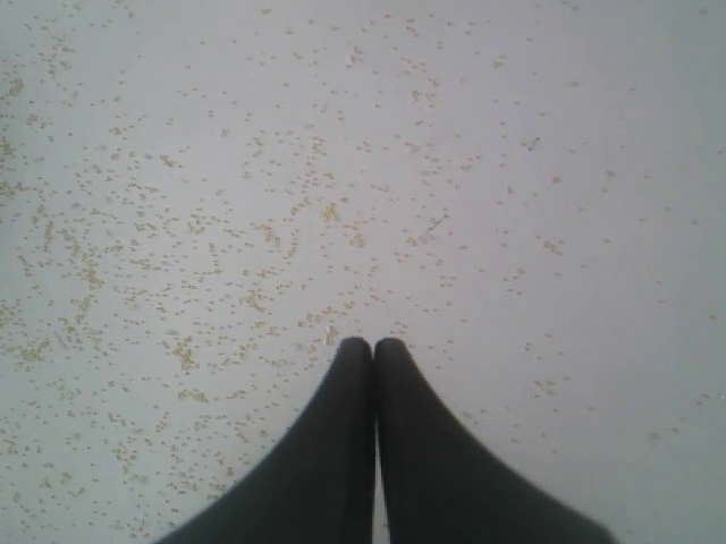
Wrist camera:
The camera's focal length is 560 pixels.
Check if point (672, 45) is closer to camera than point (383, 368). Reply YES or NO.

NO

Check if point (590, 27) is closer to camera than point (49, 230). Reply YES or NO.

YES

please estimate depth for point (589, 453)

~28.0 centimetres

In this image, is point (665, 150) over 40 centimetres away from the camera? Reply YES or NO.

NO

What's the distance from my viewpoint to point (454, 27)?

~30.1 centimetres

